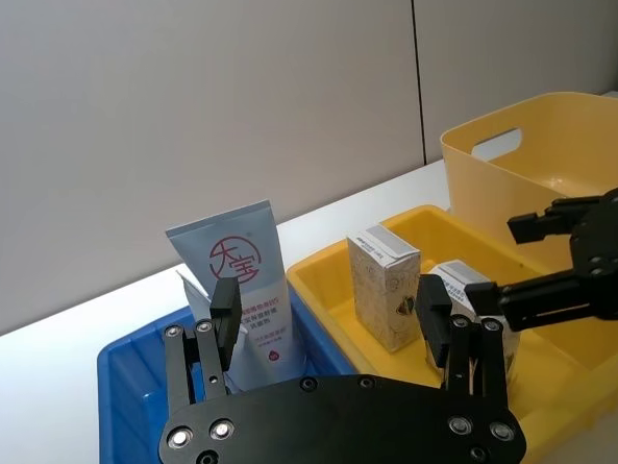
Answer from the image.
Looking through the camera, the surface at <477, 45> is about 610 mm away.
Of the surface at <425, 124> and the surface at <209, 345>, the camera is farther from the surface at <425, 124>.
Depth comparison of the surface at <436, 384> and the surface at <396, 116>: the farther is the surface at <396, 116>.
From where the picture was taken, the surface at <438, 86> is about 616 mm away.
From the viewpoint of this photo, the surface at <371, 15> is 525 mm away.
